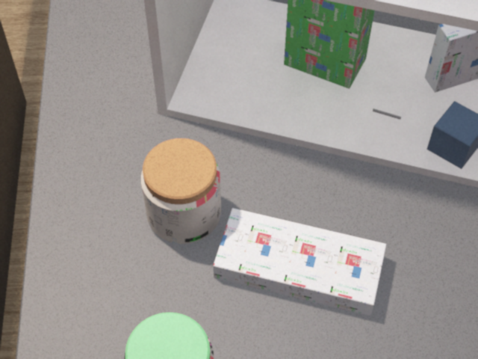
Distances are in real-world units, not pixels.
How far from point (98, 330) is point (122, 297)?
0.046 metres

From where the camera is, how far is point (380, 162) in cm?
105.2

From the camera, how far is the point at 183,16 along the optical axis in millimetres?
1059

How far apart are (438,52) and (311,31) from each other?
15.7 centimetres

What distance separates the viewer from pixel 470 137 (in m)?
1.003

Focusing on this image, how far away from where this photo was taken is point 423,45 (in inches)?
45.18

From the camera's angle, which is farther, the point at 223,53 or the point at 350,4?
the point at 223,53

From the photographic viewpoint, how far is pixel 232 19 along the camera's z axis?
1175 millimetres

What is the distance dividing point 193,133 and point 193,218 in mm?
169

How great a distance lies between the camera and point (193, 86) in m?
1.109

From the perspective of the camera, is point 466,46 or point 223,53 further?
point 223,53

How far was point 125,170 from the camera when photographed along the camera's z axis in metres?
1.051

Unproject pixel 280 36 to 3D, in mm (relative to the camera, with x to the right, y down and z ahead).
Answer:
(55, -191, 1157)

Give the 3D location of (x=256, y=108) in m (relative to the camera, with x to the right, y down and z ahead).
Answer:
(0.022, -0.089, 1.089)

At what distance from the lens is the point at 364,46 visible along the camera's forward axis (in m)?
1.087

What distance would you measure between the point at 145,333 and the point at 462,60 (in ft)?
1.770

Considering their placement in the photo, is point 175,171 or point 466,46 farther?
point 466,46
